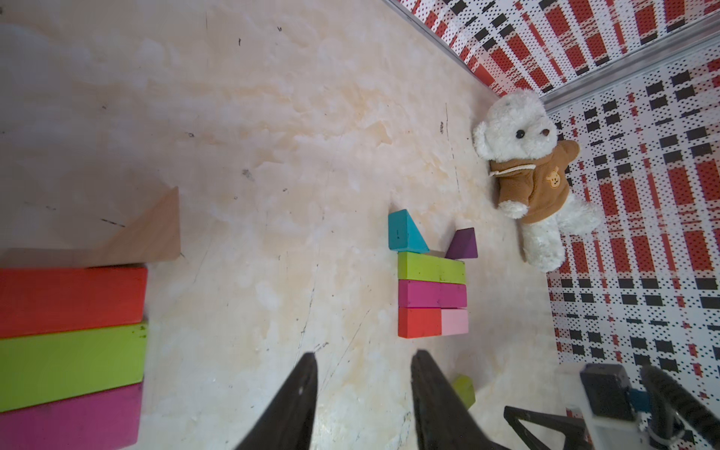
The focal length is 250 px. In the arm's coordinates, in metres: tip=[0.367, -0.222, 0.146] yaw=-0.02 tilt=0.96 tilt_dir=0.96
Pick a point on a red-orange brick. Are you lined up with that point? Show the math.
Red-orange brick: pixel (418, 322)
Spot straight below the gripper: (255, 332)
Error right in the image ~ 0.171 m
Error up in the image ~ -0.001 m
Image right, in the arm's axes = (cos(yaw), sin(yaw)) = (cos(-0.02), sin(-0.02)) = (1.000, -0.020)
Image up, in the arm's axes = (-sin(yaw), cos(yaw)) = (0.020, 1.000)
Move = error right * image right + error up * image up = 0.171 * (1.000, -0.020) + (-0.001) * (0.020, 1.000) = (0.171, -0.004) m
Goal = tip + move = (0.367, -0.222) + (0.171, -0.004) = (0.538, -0.226) m
Length of the move = sqrt(0.171**2 + (-0.004)**2) = 0.171 m
Lined up (within 0.02 m)? 0.171 >= 0.02, so no
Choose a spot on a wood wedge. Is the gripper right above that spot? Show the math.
Wood wedge: pixel (152, 233)
Spot straight below the gripper: (255, 332)
Error right in the image ~ -0.072 m
Error up in the image ~ 0.057 m
Image right, in the arm's axes = (cos(yaw), sin(yaw)) = (cos(-0.02), sin(-0.02)) = (1.000, -0.020)
Image up, in the arm's axes = (-sin(yaw), cos(yaw)) = (0.020, 1.000)
Move = error right * image right + error up * image up = -0.072 * (1.000, -0.020) + 0.057 * (0.020, 1.000) = (-0.071, 0.058) m
Goal = tip + move = (0.367, -0.222) + (-0.071, 0.058) = (0.296, -0.164) m
Length of the move = sqrt((-0.071)**2 + 0.058**2) = 0.092 m
Lined up (within 0.02 m)? 0.092 >= 0.02, so no
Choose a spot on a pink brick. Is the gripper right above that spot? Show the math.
Pink brick: pixel (455, 321)
Spot straight below the gripper: (255, 332)
Error right in the image ~ 0.244 m
Error up in the image ~ -0.002 m
Image right, in the arm's axes = (cos(yaw), sin(yaw)) = (cos(-0.02), sin(-0.02)) = (1.000, -0.020)
Image up, in the arm's axes = (-sin(yaw), cos(yaw)) = (0.020, 1.000)
Move = error right * image right + error up * image up = 0.244 * (1.000, -0.020) + (-0.002) * (0.020, 1.000) = (0.244, -0.007) m
Goal = tip + move = (0.367, -0.222) + (0.244, -0.007) = (0.611, -0.229) m
Length of the move = sqrt(0.244**2 + (-0.007)**2) = 0.244 m
Lined up (within 0.02 m)? 0.244 >= 0.02, so no
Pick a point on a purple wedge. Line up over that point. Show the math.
Purple wedge: pixel (463, 245)
Spot straight below the gripper: (255, 332)
Error right in the image ~ 0.259 m
Error up in the image ~ 0.090 m
Image right, in the arm's axes = (cos(yaw), sin(yaw)) = (cos(-0.02), sin(-0.02)) = (1.000, -0.020)
Image up, in the arm's axes = (-sin(yaw), cos(yaw)) = (0.020, 1.000)
Move = error right * image right + error up * image up = 0.259 * (1.000, -0.020) + 0.090 * (0.020, 1.000) = (0.261, 0.085) m
Goal = tip + move = (0.367, -0.222) + (0.261, 0.085) = (0.628, -0.137) m
Length of the move = sqrt(0.261**2 + 0.085**2) = 0.274 m
Lined up before the move (within 0.02 m)? 0.274 >= 0.02, so no
